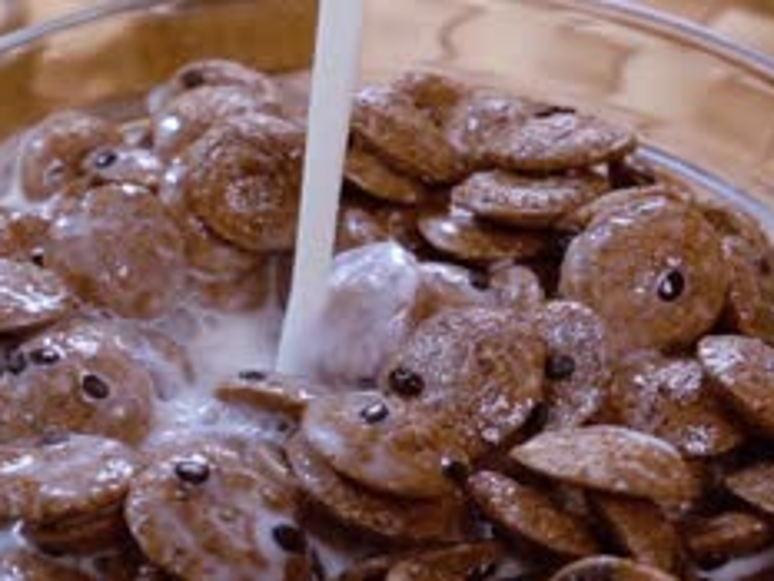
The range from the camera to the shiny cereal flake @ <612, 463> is 28 cm.
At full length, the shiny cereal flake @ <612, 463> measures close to 2 cm.
